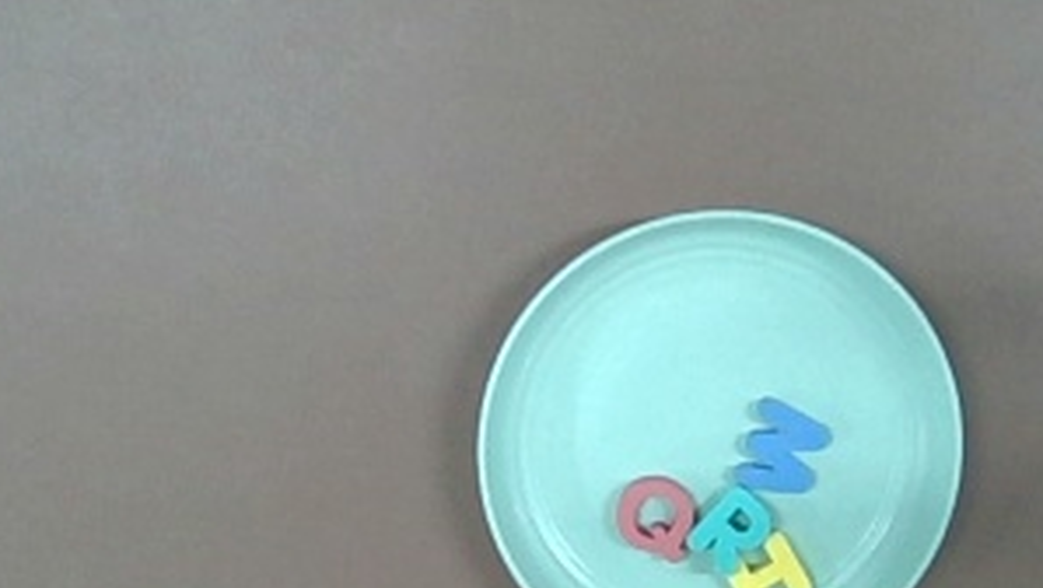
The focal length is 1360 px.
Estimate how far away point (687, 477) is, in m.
0.583
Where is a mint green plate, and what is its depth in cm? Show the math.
Position in the image: (642, 358)
Endpoints: (481, 448), (960, 448)
Size in the image = 960 - 481 = 479 px
Actual size ≈ 19.9 cm
Distance = focal length × actual size / size in the image = 1360 × 19.9 / 479 = 56.5 cm
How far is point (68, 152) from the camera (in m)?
0.555
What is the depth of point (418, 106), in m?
0.554
